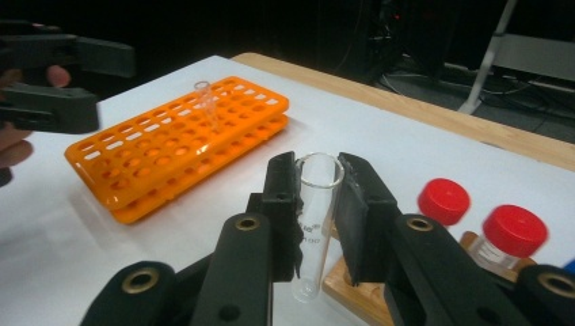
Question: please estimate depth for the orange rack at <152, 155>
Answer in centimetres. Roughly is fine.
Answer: Roughly 31 centimetres.

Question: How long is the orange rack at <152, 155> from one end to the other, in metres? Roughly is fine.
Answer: I'd say 0.24 metres.

